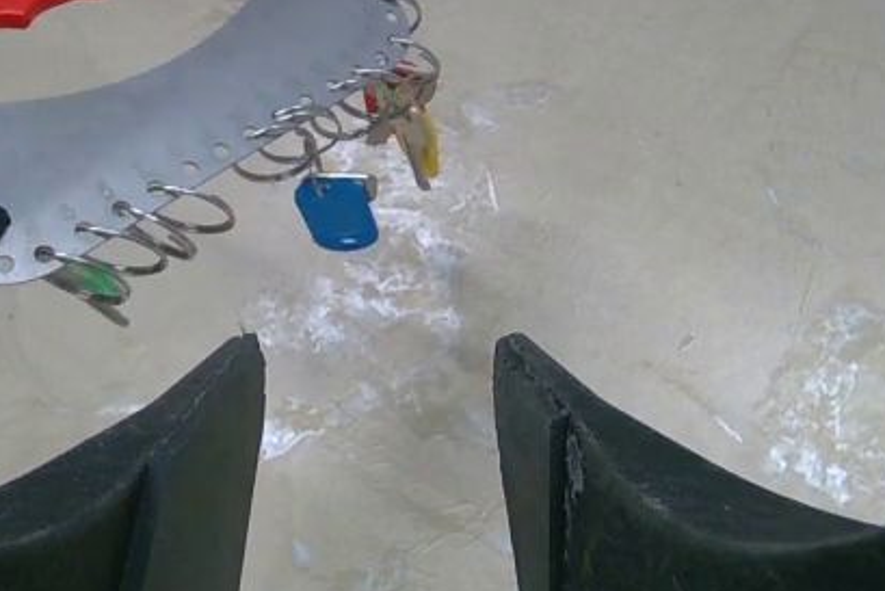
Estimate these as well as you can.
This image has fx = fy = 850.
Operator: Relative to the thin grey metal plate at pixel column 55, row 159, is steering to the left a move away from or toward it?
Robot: Toward
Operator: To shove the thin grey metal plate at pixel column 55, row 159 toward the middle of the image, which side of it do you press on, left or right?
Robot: Left
